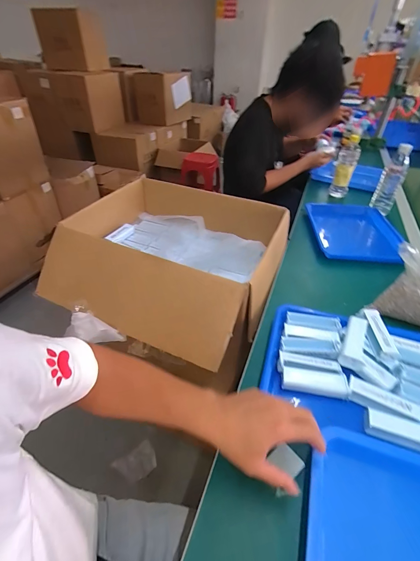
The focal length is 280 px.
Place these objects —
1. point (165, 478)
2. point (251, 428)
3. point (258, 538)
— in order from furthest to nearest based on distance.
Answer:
point (165, 478), point (258, 538), point (251, 428)

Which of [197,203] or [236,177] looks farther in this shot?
[236,177]

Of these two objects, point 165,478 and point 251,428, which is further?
point 165,478

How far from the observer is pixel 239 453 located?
320 mm

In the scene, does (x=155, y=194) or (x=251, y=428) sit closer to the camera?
(x=251, y=428)

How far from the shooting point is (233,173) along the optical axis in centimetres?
134.0

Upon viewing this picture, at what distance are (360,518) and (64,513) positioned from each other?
0.362 m

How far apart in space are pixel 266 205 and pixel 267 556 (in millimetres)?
709

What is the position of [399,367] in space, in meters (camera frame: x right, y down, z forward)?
(0.320, 0.147, 0.471)

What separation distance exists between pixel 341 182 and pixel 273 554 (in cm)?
113.8

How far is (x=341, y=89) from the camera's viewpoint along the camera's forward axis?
1.169 meters

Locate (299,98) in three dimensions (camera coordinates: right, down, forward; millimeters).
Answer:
(379, -774, 1183)

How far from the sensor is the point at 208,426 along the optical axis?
12.88 inches

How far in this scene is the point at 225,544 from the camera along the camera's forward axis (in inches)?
14.17

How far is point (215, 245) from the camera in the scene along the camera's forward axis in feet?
2.580

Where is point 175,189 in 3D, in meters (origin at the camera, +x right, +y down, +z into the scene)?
(-0.108, -0.286, 0.880)

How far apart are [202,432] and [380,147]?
6.643ft

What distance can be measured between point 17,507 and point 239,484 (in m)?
0.294

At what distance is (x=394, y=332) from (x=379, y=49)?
179.5 centimetres

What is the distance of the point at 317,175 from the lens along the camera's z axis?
127.4 cm

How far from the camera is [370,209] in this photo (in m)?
1.009

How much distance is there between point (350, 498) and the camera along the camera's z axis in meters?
0.364

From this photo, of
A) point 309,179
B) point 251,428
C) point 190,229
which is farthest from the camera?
point 309,179
